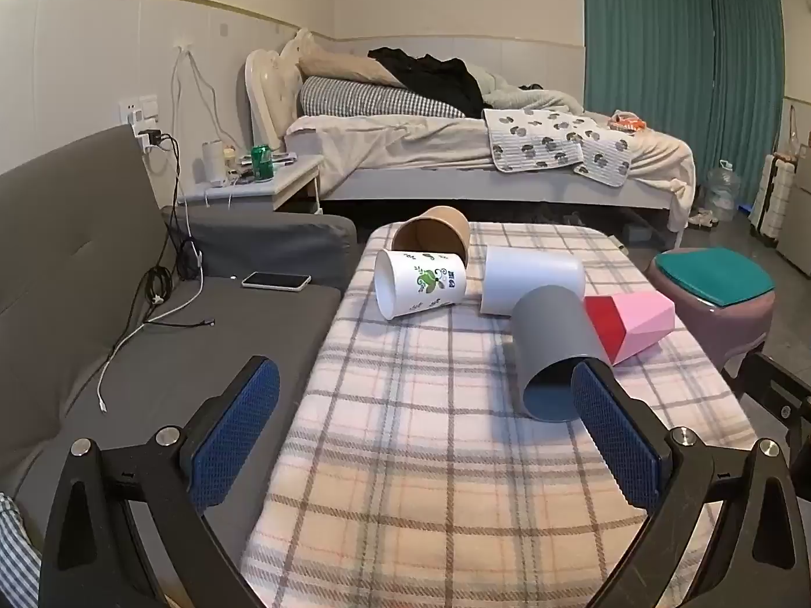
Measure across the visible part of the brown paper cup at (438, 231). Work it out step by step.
Real size ≈ 7.8 cm
Endpoints: (401, 224), (469, 237)
Size in the image = √((469 − 401)² + (237 − 224)²) = 69 px
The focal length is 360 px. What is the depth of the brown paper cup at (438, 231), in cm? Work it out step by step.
Distance from the camera = focal length × real size ÷ size in the image = 360 × 7.8 ÷ 69 = 40.7 cm
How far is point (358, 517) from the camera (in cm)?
17.6
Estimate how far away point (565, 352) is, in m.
0.219
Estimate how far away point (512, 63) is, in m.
2.551
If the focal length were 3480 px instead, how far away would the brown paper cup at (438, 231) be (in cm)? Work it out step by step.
Distance from the camera = focal length × real size ÷ size in the image = 3480 × 7.8 ÷ 69 = 393.4 cm
